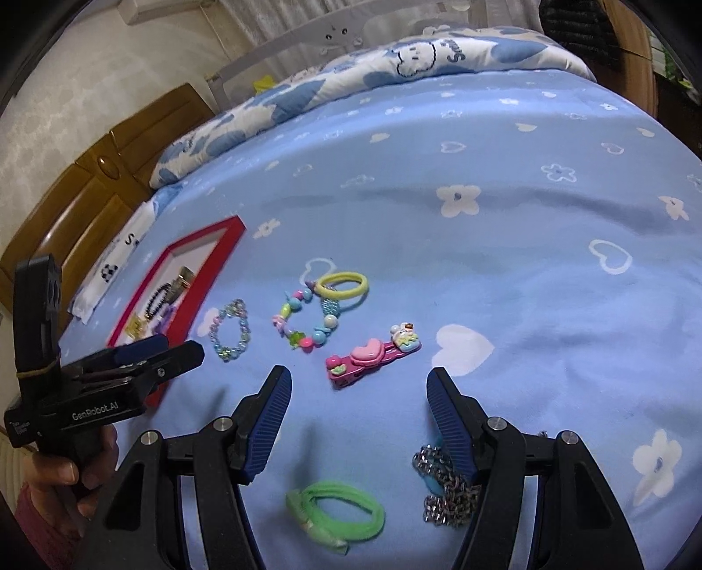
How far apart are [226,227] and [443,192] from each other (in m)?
0.316

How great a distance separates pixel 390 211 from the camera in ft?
0.848

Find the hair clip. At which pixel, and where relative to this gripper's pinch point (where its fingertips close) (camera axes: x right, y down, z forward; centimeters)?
(372, 356), offset (0.9, -0.4, 2.7)

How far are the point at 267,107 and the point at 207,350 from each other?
1017mm

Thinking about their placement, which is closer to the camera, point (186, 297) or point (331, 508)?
point (331, 508)

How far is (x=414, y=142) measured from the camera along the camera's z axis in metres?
0.346

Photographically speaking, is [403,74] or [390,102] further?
[403,74]

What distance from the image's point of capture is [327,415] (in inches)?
6.00

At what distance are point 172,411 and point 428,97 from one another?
0.737 metres

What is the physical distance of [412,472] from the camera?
0.376ft

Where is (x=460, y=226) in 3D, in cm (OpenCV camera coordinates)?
(8.8, -6.2, 21.0)

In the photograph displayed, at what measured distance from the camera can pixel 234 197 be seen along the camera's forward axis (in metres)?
0.491

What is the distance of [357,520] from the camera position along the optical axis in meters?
0.103

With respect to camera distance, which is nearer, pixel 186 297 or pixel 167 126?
pixel 186 297

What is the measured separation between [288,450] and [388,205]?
0.778 feet

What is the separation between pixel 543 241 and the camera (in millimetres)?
166

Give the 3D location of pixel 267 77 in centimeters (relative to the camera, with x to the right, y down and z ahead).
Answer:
(-56.0, -141.0, 119.6)

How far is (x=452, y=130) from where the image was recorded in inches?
13.25
